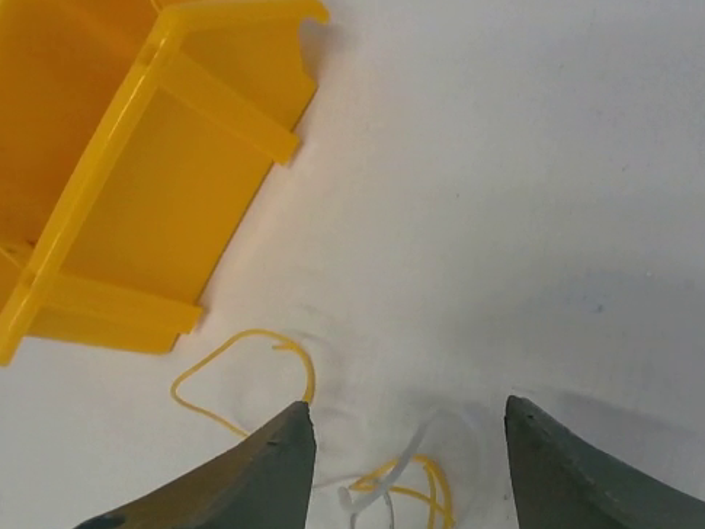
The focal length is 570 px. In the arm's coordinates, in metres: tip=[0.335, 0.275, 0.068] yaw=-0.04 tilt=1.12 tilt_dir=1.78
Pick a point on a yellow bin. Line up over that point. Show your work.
Yellow bin: at (124, 118)
Going straight down, the gripper lands at: (484, 421)
Offset right in the image ~ -0.095 m
Offset up in the image ~ 0.098 m
Image right, in the arm's axes = (cos(yaw), sin(yaw)) = (cos(-0.04), sin(-0.04)) = (0.999, -0.040)
Image up, in the arm's axes = (-sin(yaw), cos(yaw)) = (0.040, 0.999)
Move = offset right * image right + offset up * image up = -0.095 * (0.999, -0.040) + 0.098 * (0.040, 0.999) = (-0.091, 0.102) m
New position = tip + move = (0.335, 0.275) + (-0.091, 0.102) = (0.244, 0.377) m
Distance to move = sqrt((-0.091)**2 + 0.102**2) = 0.137 m
Already lined up (within 0.02 m)? 0.137 >= 0.02, so no
